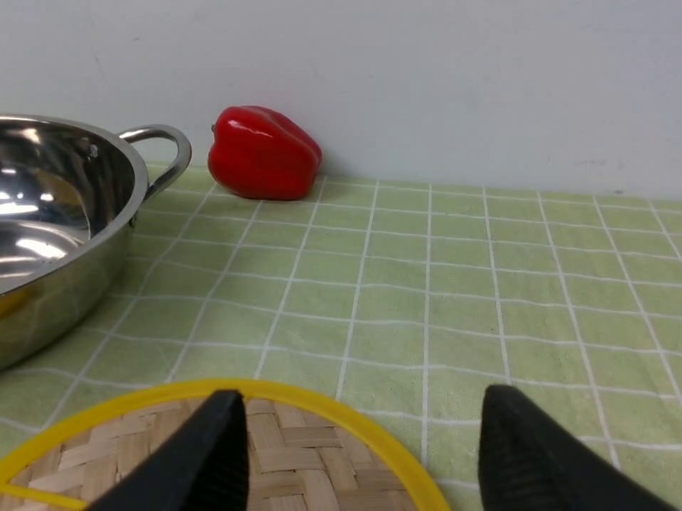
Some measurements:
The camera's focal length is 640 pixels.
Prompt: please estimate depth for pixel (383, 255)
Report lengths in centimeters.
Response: I'd say 40.8 cm.

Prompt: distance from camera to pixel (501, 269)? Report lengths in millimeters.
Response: 401 mm or so.

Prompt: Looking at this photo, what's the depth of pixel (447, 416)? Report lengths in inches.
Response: It's 11.0 in away.

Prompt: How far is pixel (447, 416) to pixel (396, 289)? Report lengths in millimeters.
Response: It comes to 106 mm.

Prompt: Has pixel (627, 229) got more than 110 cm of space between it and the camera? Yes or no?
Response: No.

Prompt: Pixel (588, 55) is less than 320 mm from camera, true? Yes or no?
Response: No.

